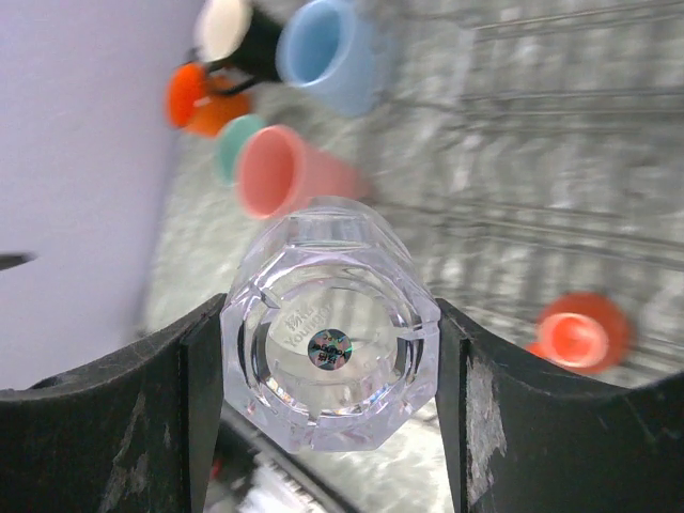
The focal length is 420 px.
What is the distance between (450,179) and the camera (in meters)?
0.424

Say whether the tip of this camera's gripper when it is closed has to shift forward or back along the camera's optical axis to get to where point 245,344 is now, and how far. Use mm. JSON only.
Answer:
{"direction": "back", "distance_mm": 25}

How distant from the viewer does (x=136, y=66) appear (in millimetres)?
652

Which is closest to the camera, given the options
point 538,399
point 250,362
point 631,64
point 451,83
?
point 538,399

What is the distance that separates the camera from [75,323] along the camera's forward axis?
708 mm

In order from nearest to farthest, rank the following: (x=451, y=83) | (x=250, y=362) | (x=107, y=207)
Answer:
1. (x=250, y=362)
2. (x=451, y=83)
3. (x=107, y=207)

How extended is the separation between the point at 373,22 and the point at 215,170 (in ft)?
1.043

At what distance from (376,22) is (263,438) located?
0.544m

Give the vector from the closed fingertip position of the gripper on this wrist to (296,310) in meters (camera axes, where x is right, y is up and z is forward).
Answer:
(-0.013, 0.000, -0.023)

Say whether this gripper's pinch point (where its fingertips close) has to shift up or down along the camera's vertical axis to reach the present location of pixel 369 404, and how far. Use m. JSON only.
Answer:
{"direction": "down", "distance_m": 0.030}

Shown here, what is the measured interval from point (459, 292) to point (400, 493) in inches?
8.73

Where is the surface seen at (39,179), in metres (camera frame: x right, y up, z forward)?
(-0.452, 0.108, 0.603)

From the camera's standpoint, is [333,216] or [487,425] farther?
[333,216]

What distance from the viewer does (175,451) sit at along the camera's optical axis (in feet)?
0.278

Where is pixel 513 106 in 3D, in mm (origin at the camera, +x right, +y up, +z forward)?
(153, 137, 390)

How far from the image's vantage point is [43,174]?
0.606 metres

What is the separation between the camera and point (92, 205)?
668mm

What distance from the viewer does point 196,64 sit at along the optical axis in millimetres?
559

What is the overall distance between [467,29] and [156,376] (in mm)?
452

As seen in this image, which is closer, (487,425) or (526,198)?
(487,425)

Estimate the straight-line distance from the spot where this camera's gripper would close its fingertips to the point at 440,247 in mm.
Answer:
294

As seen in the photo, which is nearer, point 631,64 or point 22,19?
point 631,64

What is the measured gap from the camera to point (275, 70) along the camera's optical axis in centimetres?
52.0

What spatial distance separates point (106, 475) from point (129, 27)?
740mm

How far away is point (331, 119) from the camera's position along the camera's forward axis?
0.519m

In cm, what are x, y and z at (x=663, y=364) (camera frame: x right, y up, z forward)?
(23.8, -8.5, 31.6)

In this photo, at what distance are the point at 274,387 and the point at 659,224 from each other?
1.091 feet
